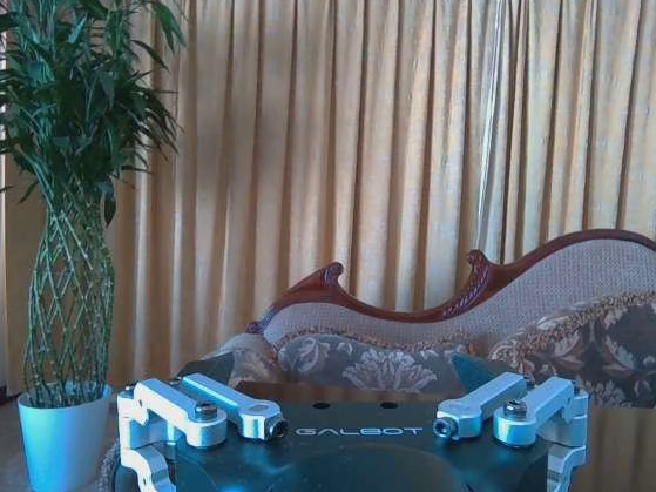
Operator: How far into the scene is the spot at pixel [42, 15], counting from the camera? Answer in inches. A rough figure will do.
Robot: The distance between the lens and the spot at pixel [42, 15] is 64 in.
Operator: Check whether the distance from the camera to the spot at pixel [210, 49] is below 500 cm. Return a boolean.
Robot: true
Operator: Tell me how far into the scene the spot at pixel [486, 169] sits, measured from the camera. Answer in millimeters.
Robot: The spot at pixel [486, 169] sits 2356 mm from the camera.
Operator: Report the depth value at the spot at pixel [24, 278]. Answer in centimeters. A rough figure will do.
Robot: Looking through the camera, the spot at pixel [24, 278] is about 242 cm away.
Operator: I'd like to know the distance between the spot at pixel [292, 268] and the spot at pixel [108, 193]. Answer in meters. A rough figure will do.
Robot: Going straight from the spot at pixel [292, 268] to the spot at pixel [108, 193] covers 1.01 m.
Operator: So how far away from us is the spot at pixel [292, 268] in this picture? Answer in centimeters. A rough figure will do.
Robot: The distance from the camera to the spot at pixel [292, 268] is 246 cm.
